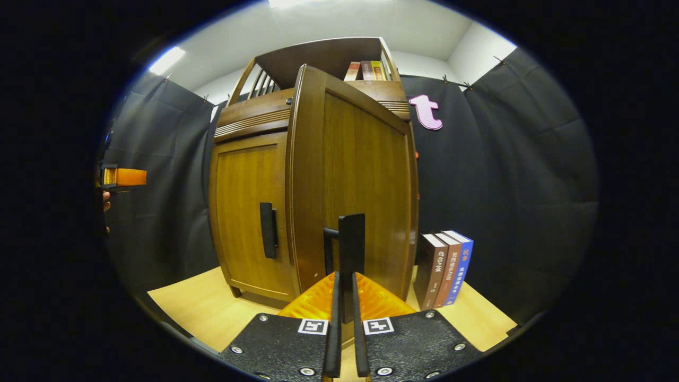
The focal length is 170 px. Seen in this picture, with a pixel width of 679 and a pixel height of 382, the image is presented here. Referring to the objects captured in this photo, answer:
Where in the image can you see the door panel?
(360, 191)

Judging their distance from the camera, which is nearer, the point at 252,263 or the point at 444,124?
the point at 252,263

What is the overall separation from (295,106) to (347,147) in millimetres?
91

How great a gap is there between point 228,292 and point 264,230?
47.6 centimetres

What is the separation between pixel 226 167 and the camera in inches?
16.08

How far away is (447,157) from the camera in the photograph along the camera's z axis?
82.3 cm

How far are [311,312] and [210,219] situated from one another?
1.701 ft

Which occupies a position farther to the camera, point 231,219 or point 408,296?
point 408,296

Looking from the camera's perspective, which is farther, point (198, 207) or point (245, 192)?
point (198, 207)

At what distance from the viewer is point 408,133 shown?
1.186ft

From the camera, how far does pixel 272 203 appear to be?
0.398 m

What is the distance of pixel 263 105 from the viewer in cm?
39.1

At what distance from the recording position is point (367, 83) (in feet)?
1.187

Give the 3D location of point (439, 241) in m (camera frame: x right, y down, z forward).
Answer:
(0.303, 0.162, 0.444)

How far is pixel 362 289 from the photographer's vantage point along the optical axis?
4.32 inches

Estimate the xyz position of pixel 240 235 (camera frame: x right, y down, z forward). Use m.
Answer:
(-0.284, 0.128, 0.409)

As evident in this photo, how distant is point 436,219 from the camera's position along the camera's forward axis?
83.7cm

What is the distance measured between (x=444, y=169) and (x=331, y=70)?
87.8cm
